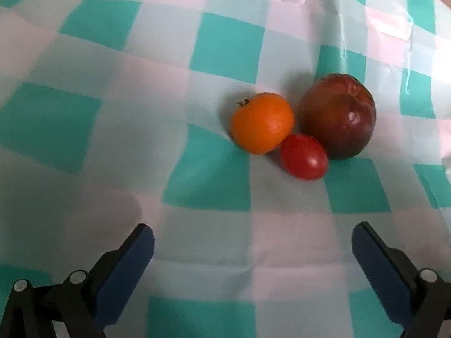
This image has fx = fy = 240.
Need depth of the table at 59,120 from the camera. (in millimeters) The depth is 88 millimeters.
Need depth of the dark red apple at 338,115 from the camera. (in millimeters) The depth is 161 millimeters.
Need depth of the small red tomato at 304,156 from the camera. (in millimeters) The depth is 159 millimeters.
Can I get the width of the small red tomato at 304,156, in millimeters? Maybe 37 millimeters.
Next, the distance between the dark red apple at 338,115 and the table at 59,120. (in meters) Approximately 0.170 meters.
